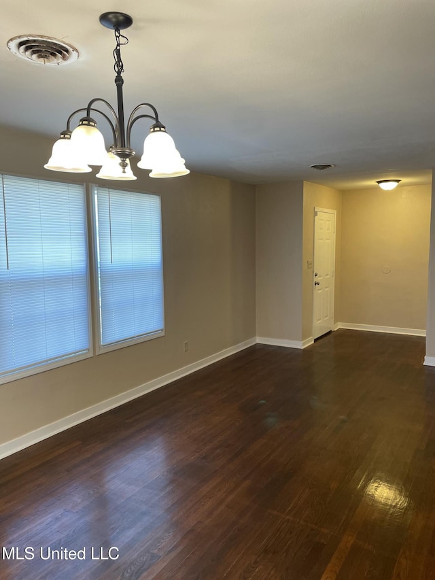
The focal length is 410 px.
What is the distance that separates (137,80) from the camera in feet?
7.00

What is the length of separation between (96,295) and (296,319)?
316 centimetres

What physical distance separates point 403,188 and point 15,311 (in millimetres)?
5830

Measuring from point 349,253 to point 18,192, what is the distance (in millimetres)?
5479

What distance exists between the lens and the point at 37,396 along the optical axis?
3.23 metres

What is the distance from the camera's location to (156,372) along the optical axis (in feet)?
14.5

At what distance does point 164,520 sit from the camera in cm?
227

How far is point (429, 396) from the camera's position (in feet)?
13.3

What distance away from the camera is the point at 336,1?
4.75 feet

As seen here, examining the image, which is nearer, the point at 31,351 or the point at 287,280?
the point at 31,351

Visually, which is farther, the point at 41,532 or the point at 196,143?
the point at 196,143

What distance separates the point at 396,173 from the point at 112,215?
141 inches

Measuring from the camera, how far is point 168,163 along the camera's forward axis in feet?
5.16

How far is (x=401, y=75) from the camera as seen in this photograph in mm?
2098

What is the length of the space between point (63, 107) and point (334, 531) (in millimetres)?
2869

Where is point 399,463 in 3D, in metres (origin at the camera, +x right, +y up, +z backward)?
(1.25, -1.18, -2.83)

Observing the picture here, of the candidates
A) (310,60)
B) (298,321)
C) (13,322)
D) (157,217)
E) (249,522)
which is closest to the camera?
(310,60)

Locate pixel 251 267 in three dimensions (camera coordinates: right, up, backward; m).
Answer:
(0.51, 0.33, -6.12)

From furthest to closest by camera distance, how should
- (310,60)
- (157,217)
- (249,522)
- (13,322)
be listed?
(157,217) > (13,322) > (249,522) > (310,60)

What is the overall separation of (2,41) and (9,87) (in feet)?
1.79

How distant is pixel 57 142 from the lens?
1.57 m

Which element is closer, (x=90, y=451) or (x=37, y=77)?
(x=37, y=77)

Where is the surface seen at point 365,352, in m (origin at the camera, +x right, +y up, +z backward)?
(2.02, -0.86, -5.66)
